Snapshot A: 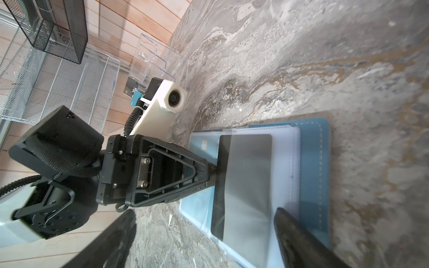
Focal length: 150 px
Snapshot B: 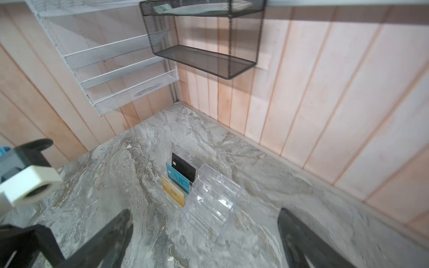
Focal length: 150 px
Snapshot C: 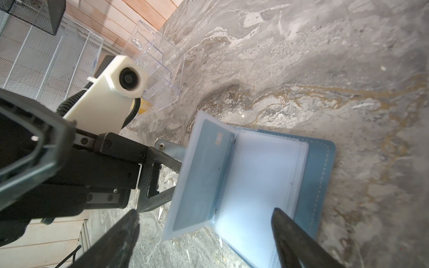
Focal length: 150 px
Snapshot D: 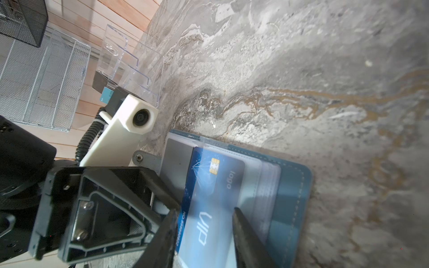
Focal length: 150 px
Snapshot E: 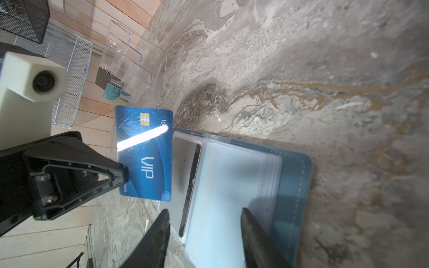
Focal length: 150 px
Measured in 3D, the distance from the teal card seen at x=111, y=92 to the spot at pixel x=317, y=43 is 0.393 m.
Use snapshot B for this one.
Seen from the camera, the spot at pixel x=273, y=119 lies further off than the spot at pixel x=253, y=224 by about 0.119 m.
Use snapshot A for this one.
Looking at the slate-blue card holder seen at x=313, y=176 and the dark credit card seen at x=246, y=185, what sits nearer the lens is the slate-blue card holder.
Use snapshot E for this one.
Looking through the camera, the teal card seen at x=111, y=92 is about 0.357 m away.
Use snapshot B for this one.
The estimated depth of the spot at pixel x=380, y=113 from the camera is 0.287 m.
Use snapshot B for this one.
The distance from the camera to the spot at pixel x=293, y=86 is 0.380 m.
